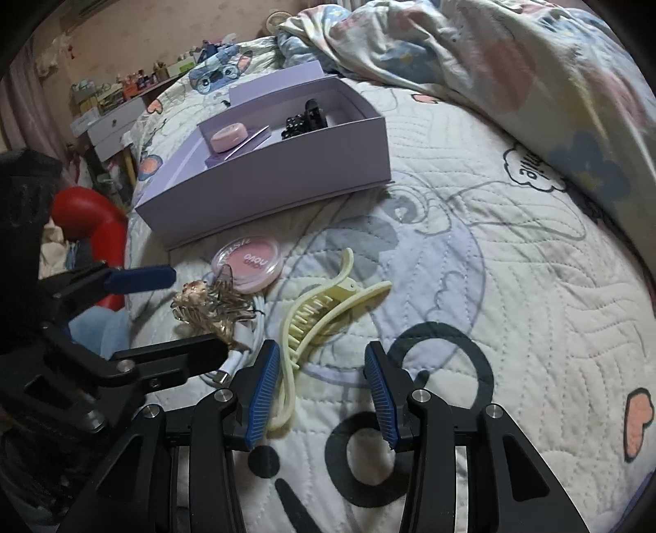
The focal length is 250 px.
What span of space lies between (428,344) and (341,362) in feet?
0.167

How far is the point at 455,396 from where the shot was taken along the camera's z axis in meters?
0.109

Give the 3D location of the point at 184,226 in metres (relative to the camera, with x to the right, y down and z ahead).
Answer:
(-0.127, -0.037, 0.198)

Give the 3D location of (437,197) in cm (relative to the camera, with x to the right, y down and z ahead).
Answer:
(9.3, -6.0, 19.7)

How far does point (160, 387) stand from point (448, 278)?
0.554 feet

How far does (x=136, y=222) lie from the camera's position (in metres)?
0.247

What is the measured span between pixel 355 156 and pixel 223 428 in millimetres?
181

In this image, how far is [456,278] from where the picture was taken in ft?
0.500

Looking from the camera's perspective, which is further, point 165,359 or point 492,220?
point 492,220

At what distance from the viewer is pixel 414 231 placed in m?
0.180

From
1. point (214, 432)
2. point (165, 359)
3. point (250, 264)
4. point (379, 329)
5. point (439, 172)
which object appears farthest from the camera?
point (439, 172)

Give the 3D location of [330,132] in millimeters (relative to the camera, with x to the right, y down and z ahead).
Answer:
(2, -92, 157)

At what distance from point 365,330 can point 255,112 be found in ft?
1.117

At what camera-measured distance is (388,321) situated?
14.2 centimetres

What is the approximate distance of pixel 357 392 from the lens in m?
0.120

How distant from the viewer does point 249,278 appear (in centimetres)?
16.3

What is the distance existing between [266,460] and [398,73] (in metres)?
0.567

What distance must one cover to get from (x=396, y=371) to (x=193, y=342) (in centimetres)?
8.4

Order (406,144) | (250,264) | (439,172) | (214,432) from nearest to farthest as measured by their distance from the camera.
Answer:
(214,432) < (250,264) < (439,172) < (406,144)

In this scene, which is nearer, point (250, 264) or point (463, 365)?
point (463, 365)

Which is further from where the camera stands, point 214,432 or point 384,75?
point 384,75

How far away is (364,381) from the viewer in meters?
0.123

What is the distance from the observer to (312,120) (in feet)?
0.796
